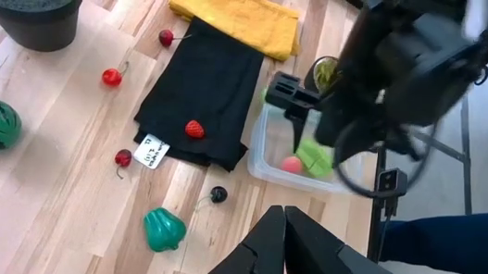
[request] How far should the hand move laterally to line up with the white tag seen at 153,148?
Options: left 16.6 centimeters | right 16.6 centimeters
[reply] left 16.6 centimeters
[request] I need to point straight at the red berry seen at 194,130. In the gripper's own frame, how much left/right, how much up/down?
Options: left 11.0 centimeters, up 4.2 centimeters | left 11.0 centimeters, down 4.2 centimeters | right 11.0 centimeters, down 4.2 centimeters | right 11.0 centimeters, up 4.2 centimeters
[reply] left 11.0 centimeters, down 4.2 centimeters
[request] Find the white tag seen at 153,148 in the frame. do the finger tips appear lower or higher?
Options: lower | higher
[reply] lower
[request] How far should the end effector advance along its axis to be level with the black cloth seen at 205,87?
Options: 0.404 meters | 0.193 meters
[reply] 0.404 meters
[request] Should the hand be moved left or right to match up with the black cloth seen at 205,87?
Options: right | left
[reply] left
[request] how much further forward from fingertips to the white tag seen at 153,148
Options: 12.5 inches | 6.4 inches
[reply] 12.5 inches
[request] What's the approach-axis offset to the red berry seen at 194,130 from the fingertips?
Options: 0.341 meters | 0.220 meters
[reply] 0.341 meters
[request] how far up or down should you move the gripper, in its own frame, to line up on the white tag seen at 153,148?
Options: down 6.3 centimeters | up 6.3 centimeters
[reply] down 6.3 centimeters
